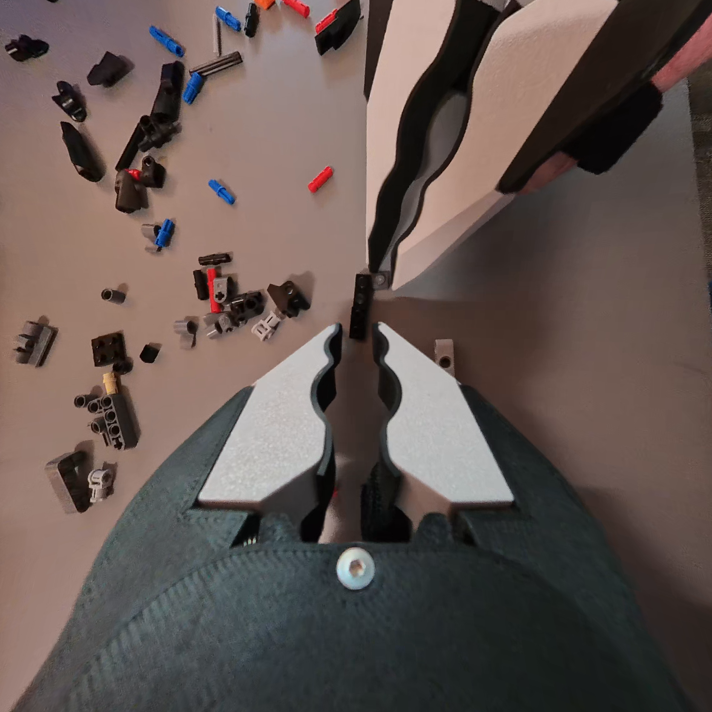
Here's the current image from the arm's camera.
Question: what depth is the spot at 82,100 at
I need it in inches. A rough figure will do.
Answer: ~7 in

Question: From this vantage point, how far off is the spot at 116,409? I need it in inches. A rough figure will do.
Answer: ~6 in

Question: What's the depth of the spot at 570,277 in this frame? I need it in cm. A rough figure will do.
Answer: ~15 cm

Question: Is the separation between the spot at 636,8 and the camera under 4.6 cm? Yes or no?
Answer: No

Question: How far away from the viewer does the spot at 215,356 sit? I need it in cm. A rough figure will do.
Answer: ~17 cm

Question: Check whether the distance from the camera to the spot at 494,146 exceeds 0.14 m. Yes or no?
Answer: No

